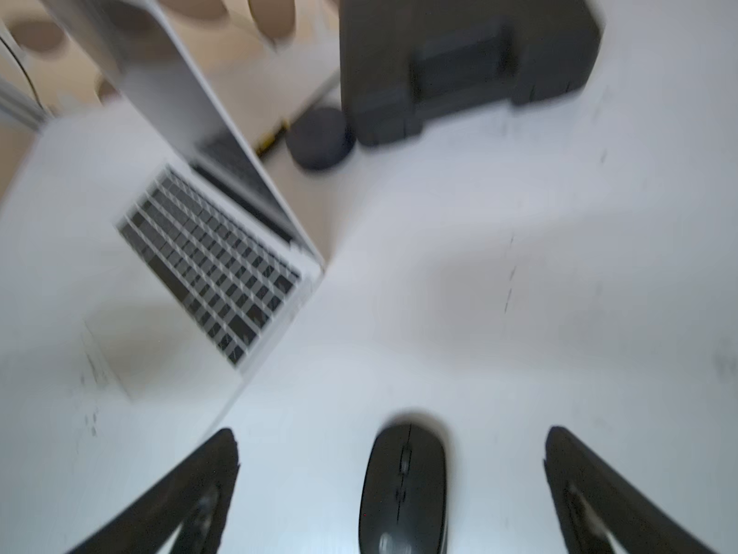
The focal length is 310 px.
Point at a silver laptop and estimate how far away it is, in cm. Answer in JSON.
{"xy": [211, 227], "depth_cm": 35.8}
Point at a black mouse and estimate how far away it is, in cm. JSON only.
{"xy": [404, 483], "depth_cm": 20.6}
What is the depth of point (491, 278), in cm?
26.5
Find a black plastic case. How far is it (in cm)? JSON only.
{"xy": [435, 58], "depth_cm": 29.8}
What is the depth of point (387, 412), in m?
0.246
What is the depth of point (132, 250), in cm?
38.2
